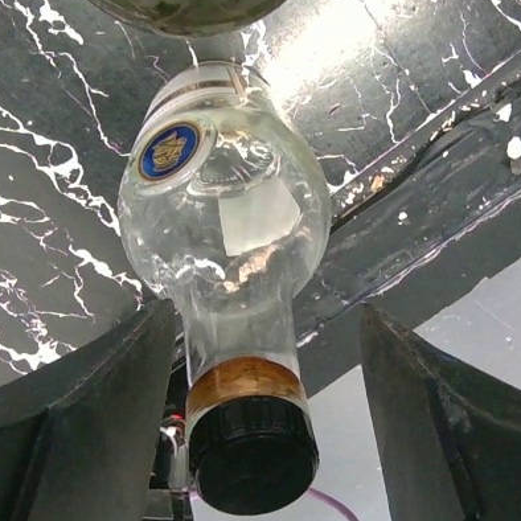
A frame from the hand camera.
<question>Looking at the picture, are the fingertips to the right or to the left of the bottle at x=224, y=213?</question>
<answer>right</answer>
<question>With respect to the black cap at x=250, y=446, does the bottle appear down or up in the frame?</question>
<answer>up</answer>
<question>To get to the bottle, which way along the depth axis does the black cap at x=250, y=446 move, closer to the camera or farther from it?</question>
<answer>farther</answer>
